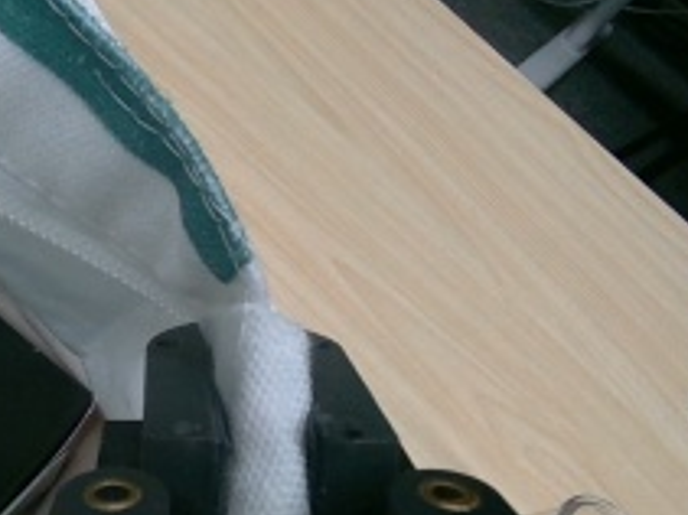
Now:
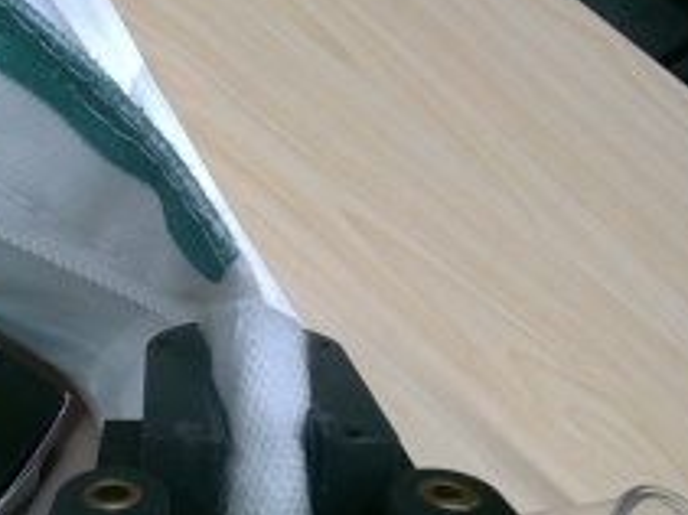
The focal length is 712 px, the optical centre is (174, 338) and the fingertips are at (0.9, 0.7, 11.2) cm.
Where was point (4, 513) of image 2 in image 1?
[23, 505]
